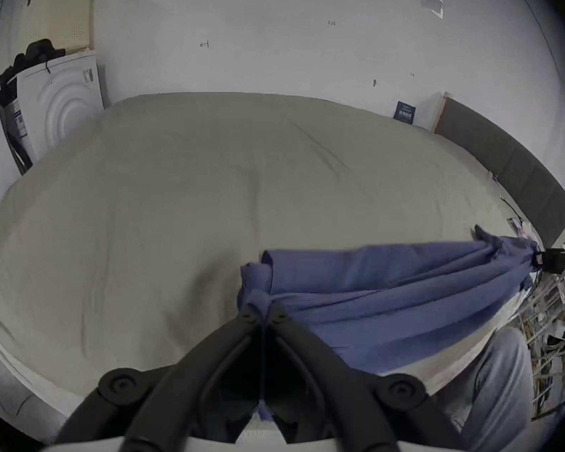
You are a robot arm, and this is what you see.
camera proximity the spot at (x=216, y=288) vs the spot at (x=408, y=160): The spot at (x=216, y=288).
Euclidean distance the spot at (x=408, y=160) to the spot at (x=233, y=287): 22.6 inches.
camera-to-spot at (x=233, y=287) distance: 6.9 inches.
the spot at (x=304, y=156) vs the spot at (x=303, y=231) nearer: The spot at (x=303, y=231).
